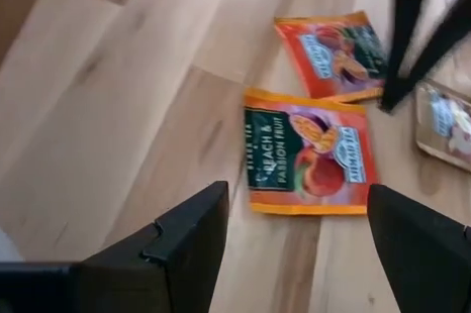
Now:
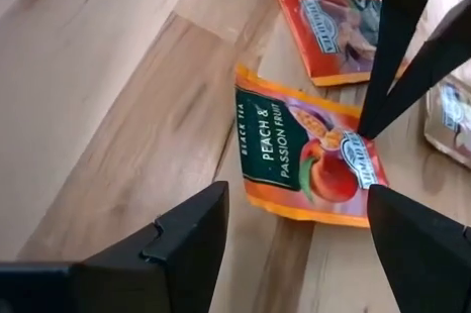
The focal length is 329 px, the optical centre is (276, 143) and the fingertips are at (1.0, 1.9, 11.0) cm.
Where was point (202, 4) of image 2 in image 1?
[214, 55]
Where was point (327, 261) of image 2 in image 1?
[330, 251]
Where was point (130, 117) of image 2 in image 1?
[164, 155]
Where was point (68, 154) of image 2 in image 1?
[120, 188]
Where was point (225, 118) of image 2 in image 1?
[239, 146]
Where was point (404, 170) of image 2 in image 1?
[401, 176]
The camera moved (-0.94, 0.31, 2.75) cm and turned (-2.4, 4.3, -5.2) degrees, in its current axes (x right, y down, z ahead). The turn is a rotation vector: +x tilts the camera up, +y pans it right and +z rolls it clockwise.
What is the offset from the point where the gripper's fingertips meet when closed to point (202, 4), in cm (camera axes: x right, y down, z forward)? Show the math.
Same point in image 1: (214, 55)
Lens distortion: small
Corrected for the turn = (214, 55) rotated by (2.4, -4.3, 5.2) degrees = (196, 32)
Shift in y = 32 − 4 = 28 px
Pixels from centre = 32 − 143 = -111 px
Depth = (focal length × move down − pixels from centre × move ahead) / shift = (329 × 0.31 − (-111) × 2.75) / 28 = (101.99 − (-305.25)) / 28 = 407.24 / 28 = 14.5 cm
Right of the camera = (x − centre x) × depth / focal length = (202 − 276) × 14.5 / 329 = -3.3 cm
Down from the camera = (y − centre y) × depth / focal length = (4 − 143) × 14.5 / 329 = -6.1 cm
From the fingertips = (right, down, depth) − fingertips = (-3.3, -6.1, 14.5) − (1.0, 1.9, 11.0) = (-4.3, -8.0, 3.5) cm
Would closing now pinch that exact spot? no
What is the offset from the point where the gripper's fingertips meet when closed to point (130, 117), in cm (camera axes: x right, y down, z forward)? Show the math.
Same point in image 1: (164, 155)
Lens distortion: small
Corrected for the turn = (164, 155) rotated by (2.4, -4.3, 5.2) degrees = (136, 130)
Shift in y = 130 − 117 = 13 px
Pixels from centre = 130 − 143 = -13 px
Depth = (focal length × move down − pixels from centre × move ahead) / shift = (329 × 0.31 − (-13) × 2.75) / 13 = (101.99 − (-35.75)) / 13 = 137.74 / 13 = 10.6 cm
Right of the camera = (x − centre x) × depth / focal length = (130 − 276) × 10.6 / 329 = -4.7 cm
Down from the camera = (y − centre y) × depth / focal length = (117 − 143) × 10.6 / 329 = -0.8 cm
From the fingertips = (right, down, depth) − fingertips = (-4.7, -0.8, 10.6) − (1.0, 1.9, 11.0) = (-5.7, -2.7, -0.4) cm
Would closing now pinch that exact spot? no
